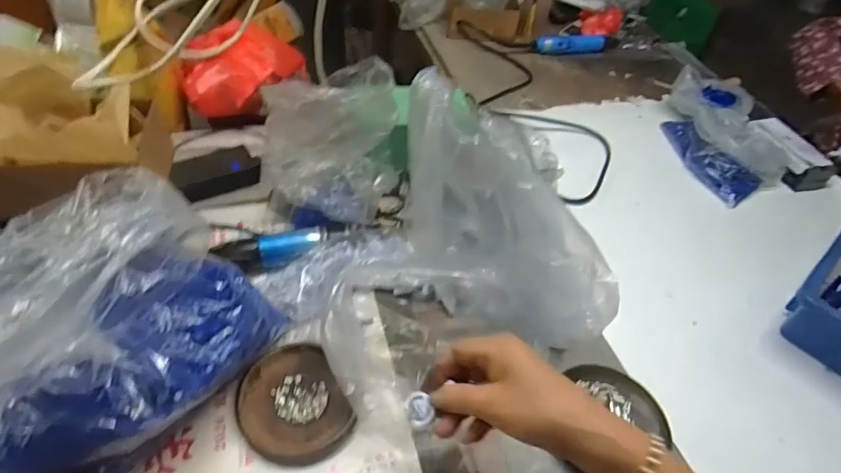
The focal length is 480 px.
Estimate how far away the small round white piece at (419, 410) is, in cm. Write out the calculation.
Edge pixels: (419, 390), (419, 429)
Actual size parallel to the image plane ≈ 3.0 cm
Apparent size = 429 - 390 = 39 px
Depth = focal length * actual size / apparent size = 480 * 3.0 / 39 = 36.9 cm
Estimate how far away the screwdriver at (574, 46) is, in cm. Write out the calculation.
Edge pixels: (532, 45), (617, 45)
Actual size parallel to the image plane ≈ 19.0 cm
Apparent size = 617 - 532 = 85 px
Depth = focal length * actual size / apparent size = 480 * 19.0 / 85 = 107.3 cm
